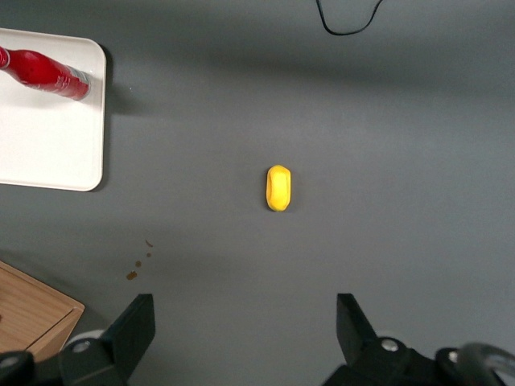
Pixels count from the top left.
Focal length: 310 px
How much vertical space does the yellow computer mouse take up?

4.7 centimetres

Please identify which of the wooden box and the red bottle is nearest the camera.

the red bottle

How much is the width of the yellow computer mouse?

4.1 centimetres

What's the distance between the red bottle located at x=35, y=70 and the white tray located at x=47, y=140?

17.4 centimetres

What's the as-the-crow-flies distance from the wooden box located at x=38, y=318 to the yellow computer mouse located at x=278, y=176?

47.1 centimetres

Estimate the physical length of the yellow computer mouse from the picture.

8.2 centimetres

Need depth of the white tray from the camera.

55.8 centimetres

